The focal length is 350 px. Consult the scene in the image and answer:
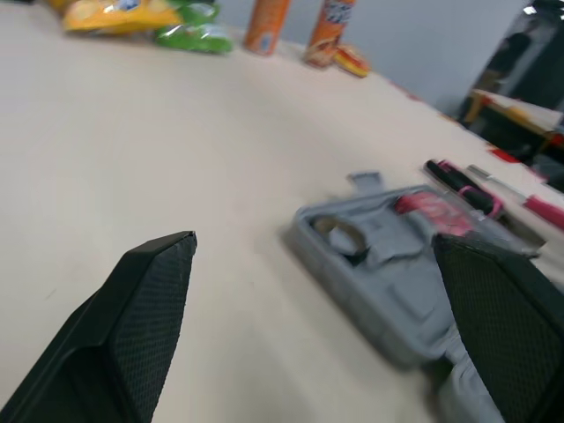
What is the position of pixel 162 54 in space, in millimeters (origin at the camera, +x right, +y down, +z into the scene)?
(-153, -199, 424)

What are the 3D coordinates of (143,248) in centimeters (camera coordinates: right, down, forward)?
(-3.4, 0.8, 8.1)

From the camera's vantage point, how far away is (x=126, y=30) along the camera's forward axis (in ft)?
1.346

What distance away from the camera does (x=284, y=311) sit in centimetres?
17.2

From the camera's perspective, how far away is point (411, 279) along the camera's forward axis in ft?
0.727

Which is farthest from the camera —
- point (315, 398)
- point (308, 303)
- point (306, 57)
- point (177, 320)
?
point (306, 57)

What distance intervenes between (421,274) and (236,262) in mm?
125

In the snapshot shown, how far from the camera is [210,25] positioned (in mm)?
510

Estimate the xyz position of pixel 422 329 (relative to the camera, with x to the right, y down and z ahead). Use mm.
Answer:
(75, 64, 190)

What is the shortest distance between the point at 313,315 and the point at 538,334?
124 millimetres

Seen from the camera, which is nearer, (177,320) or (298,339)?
(177,320)

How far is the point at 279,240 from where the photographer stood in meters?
0.213

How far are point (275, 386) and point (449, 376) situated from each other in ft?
0.293

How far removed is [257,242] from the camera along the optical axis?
0.671 ft

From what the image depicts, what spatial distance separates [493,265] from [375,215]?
20.1cm

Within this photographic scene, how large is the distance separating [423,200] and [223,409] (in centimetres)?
24.9

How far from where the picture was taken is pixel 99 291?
6.5 centimetres

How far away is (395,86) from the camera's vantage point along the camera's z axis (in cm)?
79.4

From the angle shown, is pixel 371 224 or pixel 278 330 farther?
pixel 371 224

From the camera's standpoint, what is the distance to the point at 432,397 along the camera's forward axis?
16.2cm

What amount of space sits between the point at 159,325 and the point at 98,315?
0.055 feet

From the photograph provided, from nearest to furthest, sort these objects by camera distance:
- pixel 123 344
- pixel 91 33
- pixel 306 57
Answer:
pixel 123 344 → pixel 91 33 → pixel 306 57
